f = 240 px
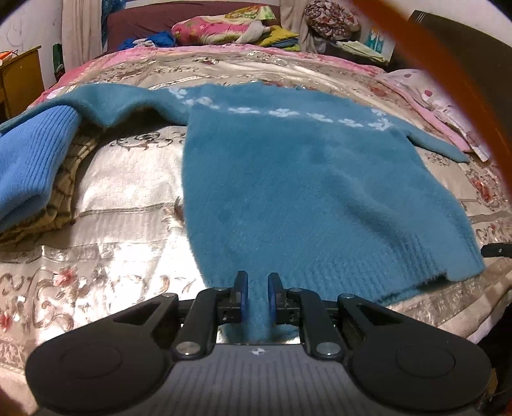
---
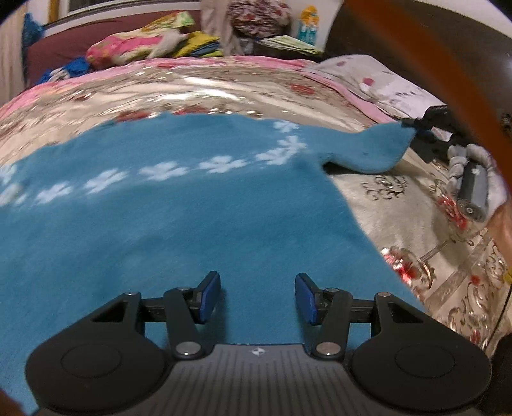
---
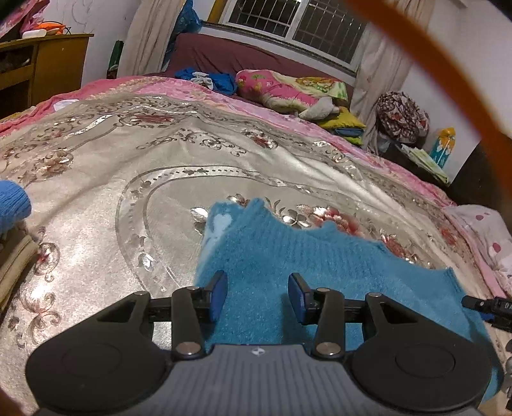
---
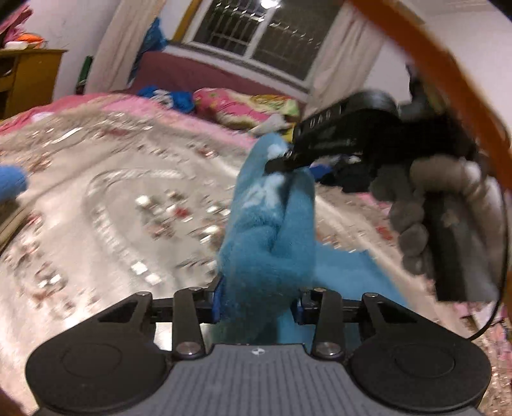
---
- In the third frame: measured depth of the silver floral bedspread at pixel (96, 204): 211 millimetres
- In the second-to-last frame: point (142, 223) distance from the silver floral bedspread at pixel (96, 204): 60 millimetres
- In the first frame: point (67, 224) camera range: 204 millimetres
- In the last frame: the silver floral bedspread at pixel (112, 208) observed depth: 289 millimetres
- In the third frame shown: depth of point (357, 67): 1667 millimetres
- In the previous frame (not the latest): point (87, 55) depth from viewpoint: 1169 millimetres
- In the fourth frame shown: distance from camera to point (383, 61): 1763 millimetres
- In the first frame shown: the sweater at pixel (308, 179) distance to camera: 276 millimetres
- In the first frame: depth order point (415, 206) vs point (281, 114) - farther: point (281, 114)
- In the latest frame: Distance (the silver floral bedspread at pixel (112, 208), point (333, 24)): 2642 millimetres
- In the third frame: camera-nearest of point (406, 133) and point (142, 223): point (142, 223)
